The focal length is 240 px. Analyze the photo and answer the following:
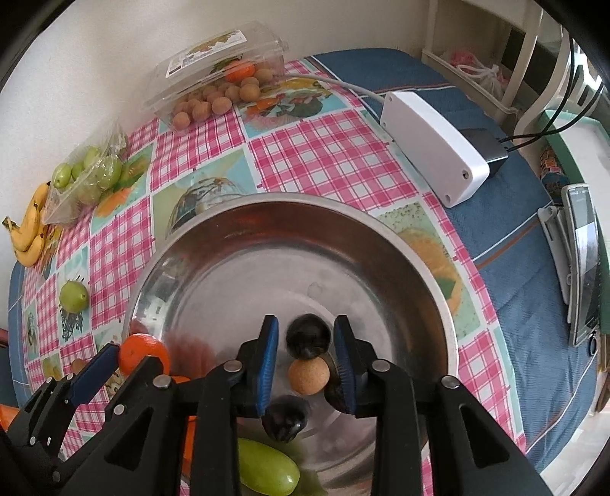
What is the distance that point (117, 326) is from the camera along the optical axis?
17.6 centimetres

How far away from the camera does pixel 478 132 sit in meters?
0.15

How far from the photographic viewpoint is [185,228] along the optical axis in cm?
15.6

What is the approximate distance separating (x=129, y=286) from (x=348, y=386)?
225 mm

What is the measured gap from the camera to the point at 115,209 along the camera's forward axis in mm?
221

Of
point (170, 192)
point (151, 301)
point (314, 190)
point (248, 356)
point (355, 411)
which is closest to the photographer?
point (355, 411)

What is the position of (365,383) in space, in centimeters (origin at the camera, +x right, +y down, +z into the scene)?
(2.2, 4.3, 7.2)

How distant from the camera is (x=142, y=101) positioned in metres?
0.17

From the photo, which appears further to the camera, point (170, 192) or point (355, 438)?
point (170, 192)

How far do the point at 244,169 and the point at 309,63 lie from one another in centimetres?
24.9

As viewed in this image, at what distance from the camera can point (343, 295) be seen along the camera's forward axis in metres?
0.16

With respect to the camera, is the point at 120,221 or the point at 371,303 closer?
the point at 371,303

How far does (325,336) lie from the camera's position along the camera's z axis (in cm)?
13.8

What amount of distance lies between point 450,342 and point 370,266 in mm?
73

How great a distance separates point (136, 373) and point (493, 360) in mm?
247

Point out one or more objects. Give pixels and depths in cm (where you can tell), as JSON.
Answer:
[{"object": "small tan fruit", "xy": [308, 376], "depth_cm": 12.8}, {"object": "green fruit", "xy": [267, 471]}, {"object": "white box", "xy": [435, 147], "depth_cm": 15.3}, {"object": "dark plum", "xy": [308, 337], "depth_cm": 13.5}]

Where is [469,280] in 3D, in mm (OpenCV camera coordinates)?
(131, 15, 151)

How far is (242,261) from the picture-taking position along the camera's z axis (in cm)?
17.6
